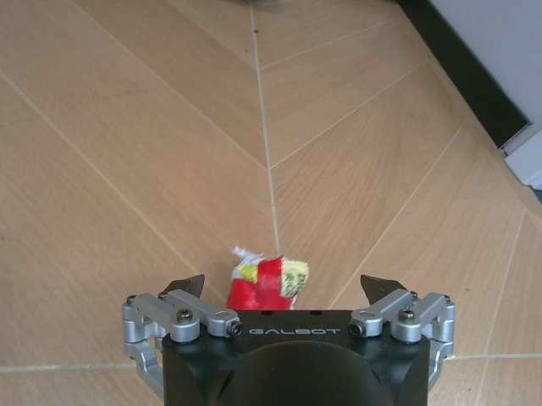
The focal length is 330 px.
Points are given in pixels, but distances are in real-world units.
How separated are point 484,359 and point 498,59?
0.553m

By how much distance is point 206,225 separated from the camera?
0.306 meters

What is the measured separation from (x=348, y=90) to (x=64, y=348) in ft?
1.619

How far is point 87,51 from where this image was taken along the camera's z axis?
0.401m

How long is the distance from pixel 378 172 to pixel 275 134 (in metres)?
0.141

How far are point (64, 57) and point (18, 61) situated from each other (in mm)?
46

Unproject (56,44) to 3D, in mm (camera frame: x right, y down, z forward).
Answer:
(-250, -194, 391)

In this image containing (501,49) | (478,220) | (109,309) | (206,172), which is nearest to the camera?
(109,309)

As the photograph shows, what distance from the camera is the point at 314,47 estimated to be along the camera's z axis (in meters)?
0.585

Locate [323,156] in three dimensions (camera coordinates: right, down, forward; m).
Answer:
(0.070, -0.063, 0.413)

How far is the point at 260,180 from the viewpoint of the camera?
1.177ft

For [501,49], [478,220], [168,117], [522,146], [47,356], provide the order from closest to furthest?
[47,356] → [168,117] → [478,220] → [522,146] → [501,49]

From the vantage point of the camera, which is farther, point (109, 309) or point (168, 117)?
point (168, 117)

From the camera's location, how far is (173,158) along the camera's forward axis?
1.119 ft

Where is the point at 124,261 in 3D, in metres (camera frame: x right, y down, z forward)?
(-0.114, 0.044, 0.265)

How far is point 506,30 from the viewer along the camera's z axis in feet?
1.956

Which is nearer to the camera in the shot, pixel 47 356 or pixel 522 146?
pixel 47 356

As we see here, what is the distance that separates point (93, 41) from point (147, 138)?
0.585 ft

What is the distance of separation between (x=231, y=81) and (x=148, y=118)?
0.140m

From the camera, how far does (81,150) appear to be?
0.315m

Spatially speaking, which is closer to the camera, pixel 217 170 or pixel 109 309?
pixel 109 309

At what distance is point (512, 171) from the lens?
0.536 m

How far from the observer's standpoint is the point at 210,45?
48.9 cm
